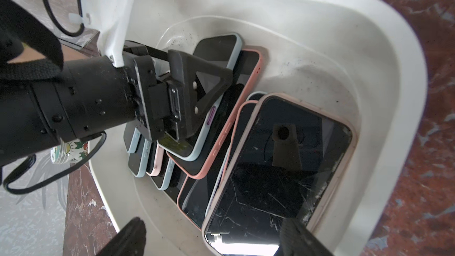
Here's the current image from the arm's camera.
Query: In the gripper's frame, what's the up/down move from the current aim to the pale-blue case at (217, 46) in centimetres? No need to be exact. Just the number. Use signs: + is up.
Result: 7
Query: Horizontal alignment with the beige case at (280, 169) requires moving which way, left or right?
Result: right
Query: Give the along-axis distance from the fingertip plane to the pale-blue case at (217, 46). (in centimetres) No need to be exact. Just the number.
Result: 17
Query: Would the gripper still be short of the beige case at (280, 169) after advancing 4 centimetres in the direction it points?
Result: Yes.
